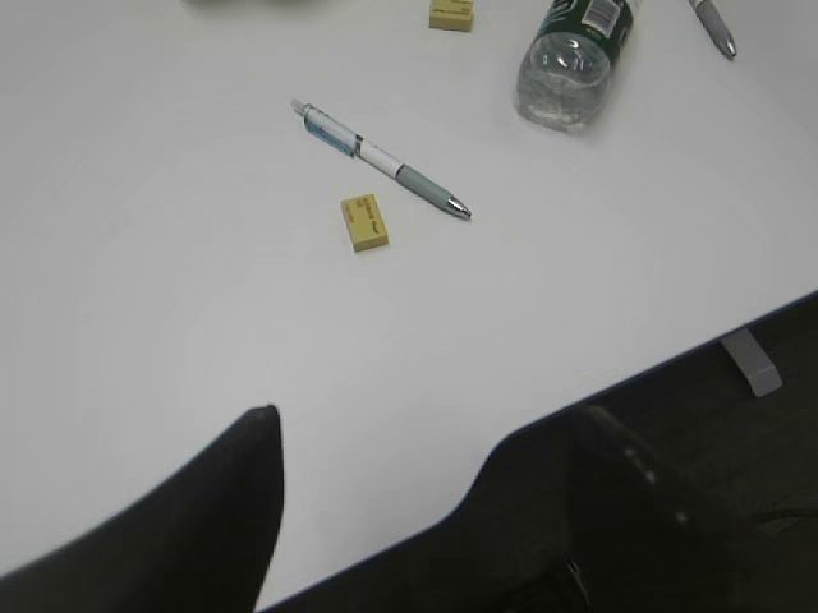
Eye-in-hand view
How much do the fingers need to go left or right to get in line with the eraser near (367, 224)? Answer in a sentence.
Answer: For the fingers to line up with the eraser near (367, 224), the hand should shift 2.9 cm left.
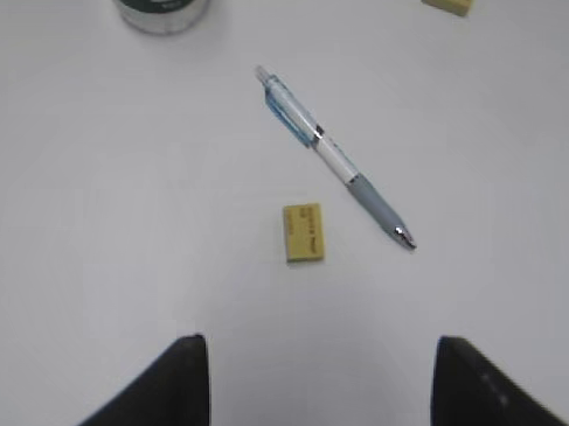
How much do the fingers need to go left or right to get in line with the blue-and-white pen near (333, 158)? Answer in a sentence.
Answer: For the fingers to line up with the blue-and-white pen near (333, 158), the hand should shift 1.2 cm right.
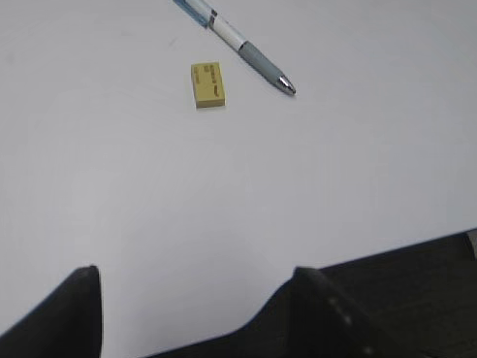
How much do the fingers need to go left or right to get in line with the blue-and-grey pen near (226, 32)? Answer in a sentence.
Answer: For the fingers to line up with the blue-and-grey pen near (226, 32), the hand should shift 2.9 cm right.
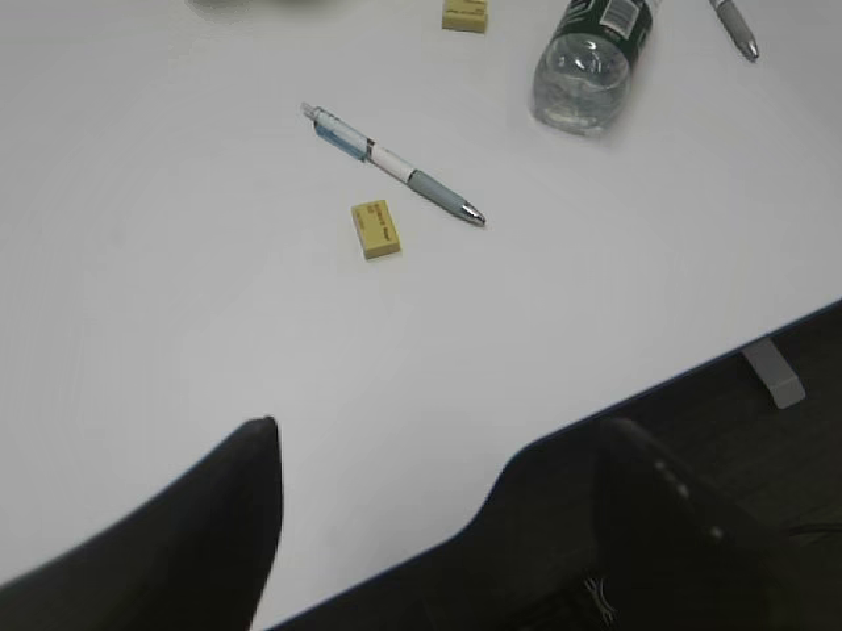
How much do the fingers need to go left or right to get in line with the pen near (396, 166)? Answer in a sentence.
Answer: For the fingers to line up with the pen near (396, 166), the hand should shift 2.0 cm left.
